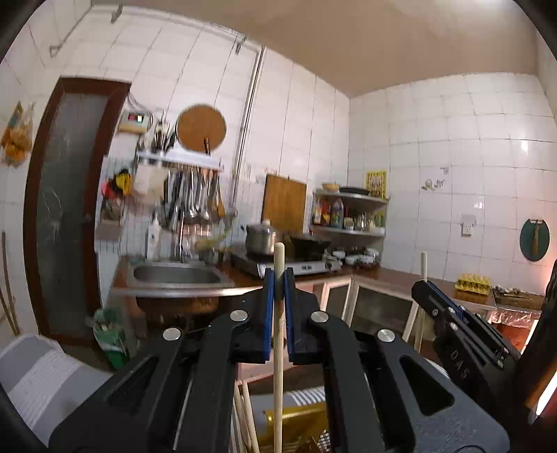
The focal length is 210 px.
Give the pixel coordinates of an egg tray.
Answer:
(473, 282)

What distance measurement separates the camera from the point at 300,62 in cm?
175.1

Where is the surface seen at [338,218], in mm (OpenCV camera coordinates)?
(556, -32, 1928)

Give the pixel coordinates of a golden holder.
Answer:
(296, 425)

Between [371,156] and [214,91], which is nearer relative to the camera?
[214,91]

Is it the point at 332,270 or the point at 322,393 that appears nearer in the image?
the point at 322,393

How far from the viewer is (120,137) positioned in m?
1.005

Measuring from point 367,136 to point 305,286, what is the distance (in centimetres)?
178.0

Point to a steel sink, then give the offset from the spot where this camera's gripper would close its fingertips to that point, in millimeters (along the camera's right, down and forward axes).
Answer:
(178,275), offset (-505, 237, 852)

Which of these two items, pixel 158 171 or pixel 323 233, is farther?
pixel 323 233

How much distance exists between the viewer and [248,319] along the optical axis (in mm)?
78

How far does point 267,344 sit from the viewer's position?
0.224 feet

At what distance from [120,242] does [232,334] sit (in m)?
1.388

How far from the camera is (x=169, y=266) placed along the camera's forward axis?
1.097 m

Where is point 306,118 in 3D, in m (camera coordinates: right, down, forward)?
(0.274, -0.998, 1.892)

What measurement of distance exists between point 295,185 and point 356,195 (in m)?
0.554

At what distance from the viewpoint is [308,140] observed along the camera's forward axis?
192.8 cm

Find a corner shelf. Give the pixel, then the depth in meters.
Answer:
[350, 213], 1.983 meters

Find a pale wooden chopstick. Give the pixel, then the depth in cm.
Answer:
[279,345], 10.5 cm

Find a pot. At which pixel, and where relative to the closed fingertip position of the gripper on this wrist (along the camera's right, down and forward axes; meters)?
(259, 239), offset (-0.106, 0.065, 1.121)

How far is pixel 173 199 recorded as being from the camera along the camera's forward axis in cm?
121.6

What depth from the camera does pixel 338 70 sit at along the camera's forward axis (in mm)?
1777

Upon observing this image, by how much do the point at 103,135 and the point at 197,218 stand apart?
0.861 m
